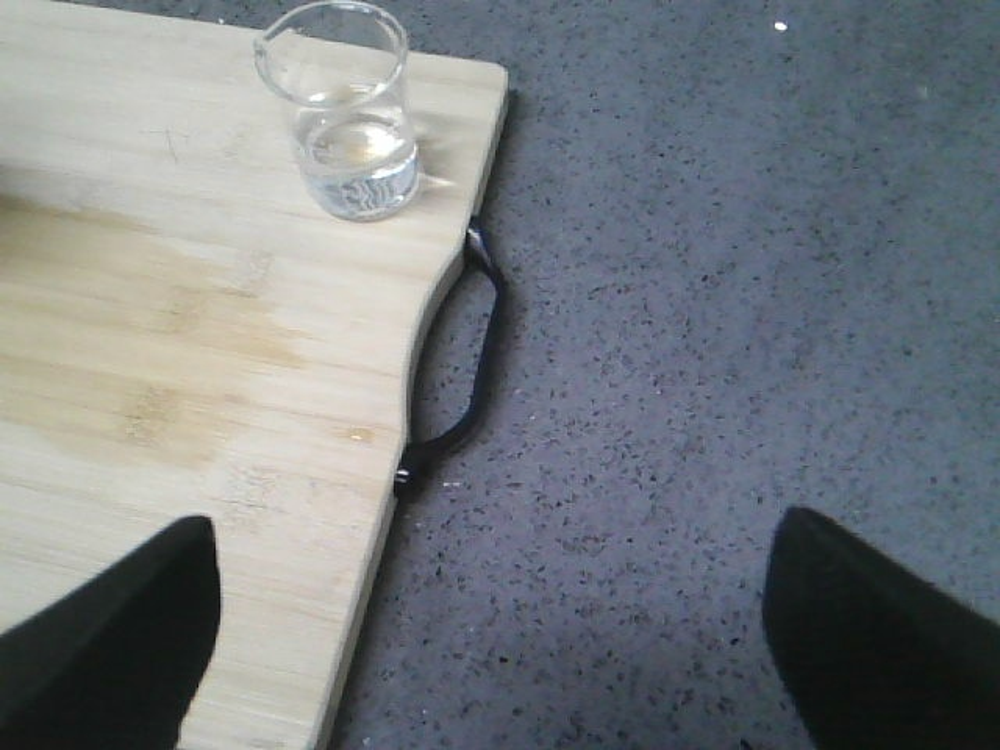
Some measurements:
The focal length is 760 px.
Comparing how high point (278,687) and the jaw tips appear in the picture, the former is lower.
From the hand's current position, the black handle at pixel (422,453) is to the left.
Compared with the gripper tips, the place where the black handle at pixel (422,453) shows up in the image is higher.
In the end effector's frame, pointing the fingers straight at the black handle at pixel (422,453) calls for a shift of 2.6 centimetres to the left and 4.4 centimetres down.
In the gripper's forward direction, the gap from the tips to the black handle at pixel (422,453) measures 12.2 centimetres.
